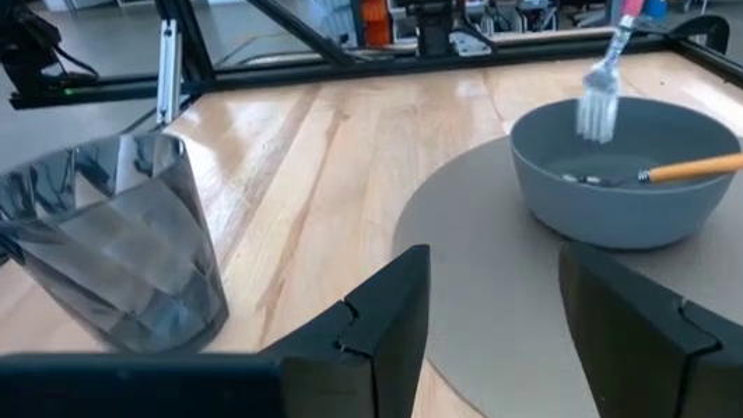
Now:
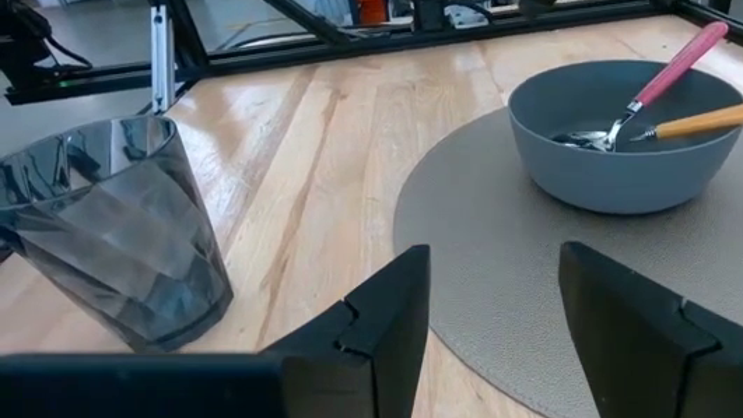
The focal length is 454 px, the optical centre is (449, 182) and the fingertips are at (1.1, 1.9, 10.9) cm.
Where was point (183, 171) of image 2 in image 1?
[188, 189]
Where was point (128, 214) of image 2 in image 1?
[129, 229]
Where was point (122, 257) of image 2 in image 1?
[120, 272]
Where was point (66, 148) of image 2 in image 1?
[74, 159]
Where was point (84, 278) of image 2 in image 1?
[82, 292]
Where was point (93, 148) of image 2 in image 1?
[104, 160]
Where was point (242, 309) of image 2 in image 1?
[237, 329]
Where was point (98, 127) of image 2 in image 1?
[109, 142]
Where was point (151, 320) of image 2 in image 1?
[146, 337]
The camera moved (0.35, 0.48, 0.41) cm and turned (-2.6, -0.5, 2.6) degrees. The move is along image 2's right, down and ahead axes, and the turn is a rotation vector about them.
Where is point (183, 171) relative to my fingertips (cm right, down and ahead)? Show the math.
Same point in image 1: (188, 189)
Lens distortion: small, but the point shifts too little to triangulate reliably
Depth by eye ≈ 24.0 cm
Right of the camera = (x - centre x) · depth / focal length = (183 - 449) · 24.0 / 454 = -14.1 cm
Down from the camera = (y - centre y) · depth / focal length = (171 - 182) · 24.0 / 454 = -0.6 cm
From the fingertips = (right, down, depth) - fingertips = (-14.1, -0.6, 24.0) - (1.1, 1.9, 10.9) = (-15.2, -2.5, 13.1) cm
Between the fingers? no
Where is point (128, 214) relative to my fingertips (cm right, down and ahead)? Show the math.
Same point in image 1: (129, 229)
Lens distortion: small, but the point shifts too little to triangulate reliably
Depth by eye ≈ 21.3 cm
Right of the camera ≈ -15.3 cm
Down from the camera ≈ 1.5 cm
From the fingertips = (right, down, depth) - fingertips = (-15.3, 1.5, 21.3) - (1.1, 1.9, 10.9) = (-16.4, -0.4, 10.4) cm
Between the fingers? no
